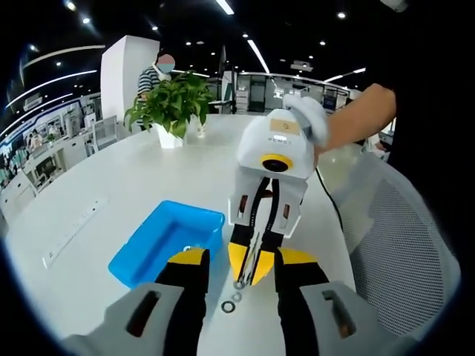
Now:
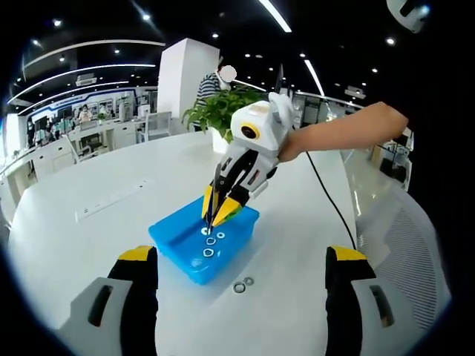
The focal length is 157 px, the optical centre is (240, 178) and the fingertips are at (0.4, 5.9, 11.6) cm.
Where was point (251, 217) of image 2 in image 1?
[216, 220]
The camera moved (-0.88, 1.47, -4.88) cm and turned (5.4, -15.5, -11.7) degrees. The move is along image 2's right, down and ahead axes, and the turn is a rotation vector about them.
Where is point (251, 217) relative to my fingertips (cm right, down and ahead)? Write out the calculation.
In image 1: (216, 220)
Lens distortion: small
Without the rotation = (216, 220) rotated by (-5.4, 15.5, 11.7) degrees = (249, 234)
Parallax in y = 234 - 217 = 17 px
Pixels from centre = 234 - 178 = 56 px
Depth = (focal length · move down - pixels from centre · move ahead) / parallax = (157 · 1.47 - 56 · (-4.88)) / 17 = (230.79 - (-273.28)) / 17 = 504.07 / 17 = 29.7 cm
Right of the camera ≈ 2.2 cm
Down from the camera ≈ 7.6 cm
Offset = (right, down, depth) - fingertips = (2.2, 7.6, 29.7) - (0.4, 5.9, 11.6) = (1.8, 1.7, 18.1) cm
Between the fingers? no
